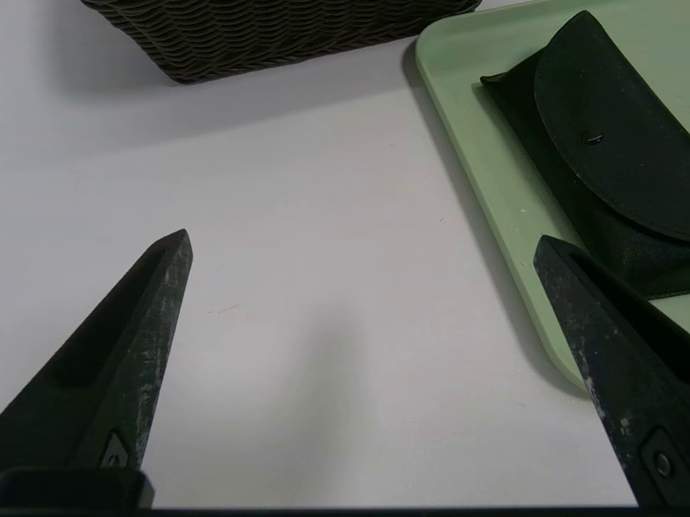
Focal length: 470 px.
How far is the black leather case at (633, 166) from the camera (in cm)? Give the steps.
True size ~ 7.1 cm
Opposite edges: (571, 221), (681, 125)
Size in pixels = sqrt((681 - 571)**2 + (221 - 125)**2) = 146 px
Distance = focal length * true size / size in pixels = 470 * 7.1 / 146 = 22.9 cm
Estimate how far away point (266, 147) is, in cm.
29.5
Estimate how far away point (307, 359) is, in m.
0.231
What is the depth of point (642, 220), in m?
0.219
